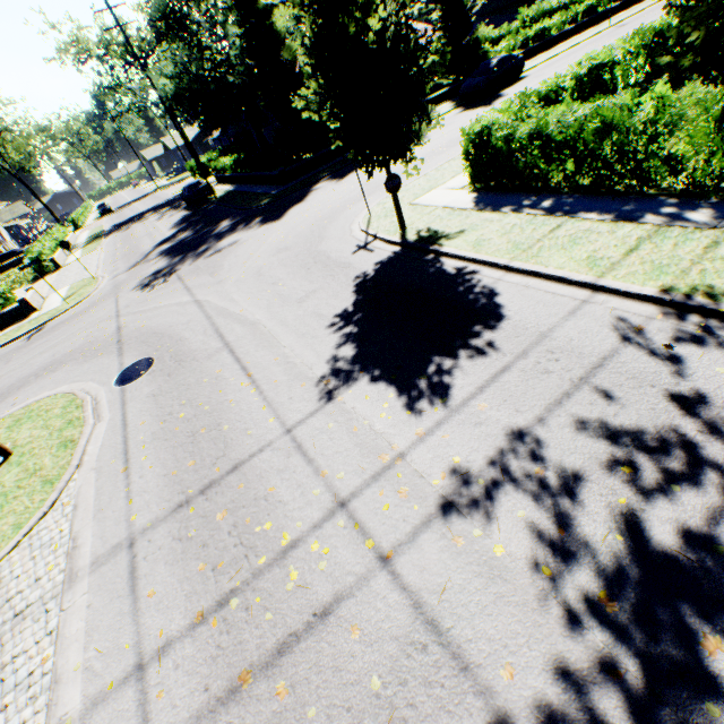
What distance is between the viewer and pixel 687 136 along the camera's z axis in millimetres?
6504

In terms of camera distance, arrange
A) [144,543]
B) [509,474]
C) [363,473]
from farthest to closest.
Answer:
[144,543]
[363,473]
[509,474]

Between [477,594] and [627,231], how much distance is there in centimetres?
701

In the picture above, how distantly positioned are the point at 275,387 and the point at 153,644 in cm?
403

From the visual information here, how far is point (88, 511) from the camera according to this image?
6.07 metres

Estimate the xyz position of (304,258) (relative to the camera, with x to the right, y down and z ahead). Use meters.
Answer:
(-1.88, -3.40, 11.91)

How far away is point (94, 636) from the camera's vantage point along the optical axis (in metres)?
4.35

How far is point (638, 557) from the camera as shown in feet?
10.6

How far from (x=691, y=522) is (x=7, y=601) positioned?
8.51 meters

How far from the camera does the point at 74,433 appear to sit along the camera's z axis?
8062 millimetres

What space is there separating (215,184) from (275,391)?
125 ft

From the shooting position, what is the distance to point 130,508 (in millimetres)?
5805

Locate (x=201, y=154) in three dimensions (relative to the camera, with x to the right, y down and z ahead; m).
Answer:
(-34.71, -45.01, 78.50)

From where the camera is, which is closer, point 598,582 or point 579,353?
point 598,582

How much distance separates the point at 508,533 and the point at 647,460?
1.66m

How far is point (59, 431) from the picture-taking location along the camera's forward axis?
8.38m

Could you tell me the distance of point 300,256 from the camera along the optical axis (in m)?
12.2

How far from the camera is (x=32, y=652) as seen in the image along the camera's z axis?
4457 millimetres

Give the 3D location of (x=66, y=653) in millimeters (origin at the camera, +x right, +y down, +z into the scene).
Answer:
(-3515, 3461, 4301)

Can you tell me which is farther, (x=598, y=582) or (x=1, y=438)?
(x=1, y=438)

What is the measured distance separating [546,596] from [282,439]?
4.02 m

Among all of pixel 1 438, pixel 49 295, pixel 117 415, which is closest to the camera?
pixel 117 415

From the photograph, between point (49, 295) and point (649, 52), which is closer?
point (649, 52)
